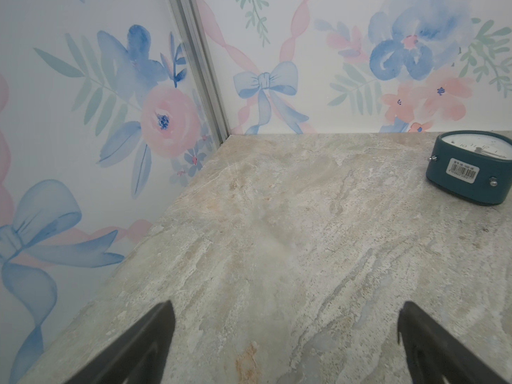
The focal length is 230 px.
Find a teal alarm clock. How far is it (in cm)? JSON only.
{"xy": [477, 166], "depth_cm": 26.0}
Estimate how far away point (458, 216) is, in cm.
27.2
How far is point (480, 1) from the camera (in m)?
0.347
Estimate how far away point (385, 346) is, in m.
0.184
